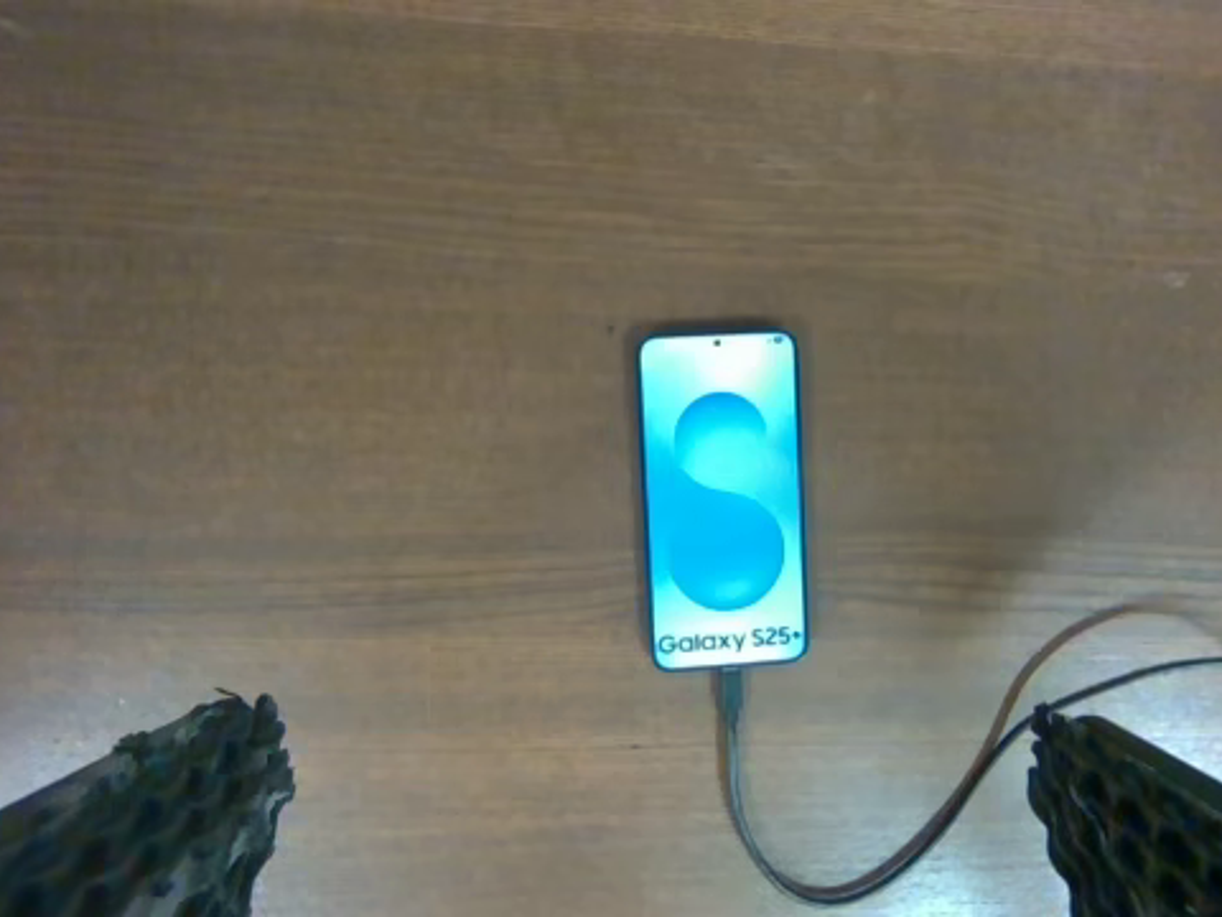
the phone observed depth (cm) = 39
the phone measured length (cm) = 16
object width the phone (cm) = 7
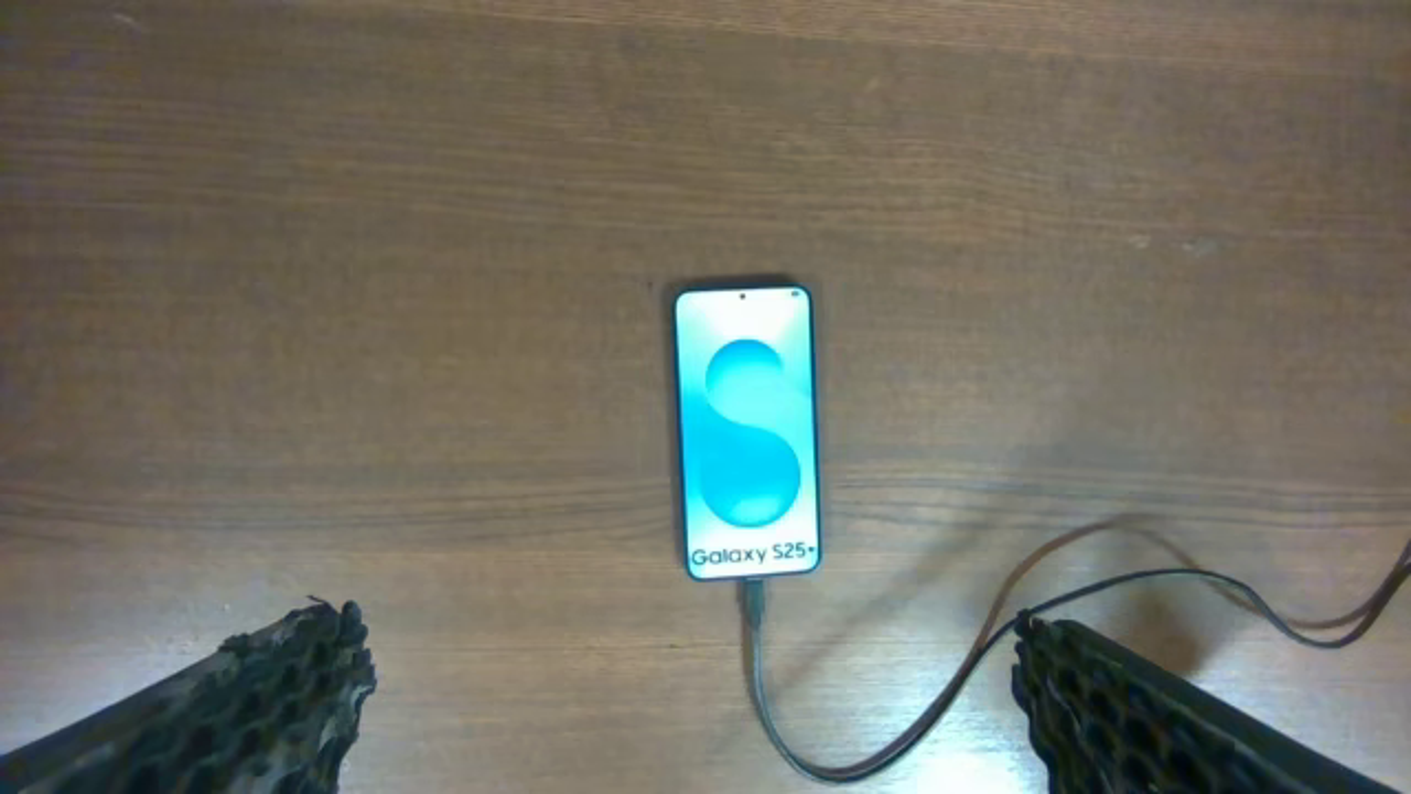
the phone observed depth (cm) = 39
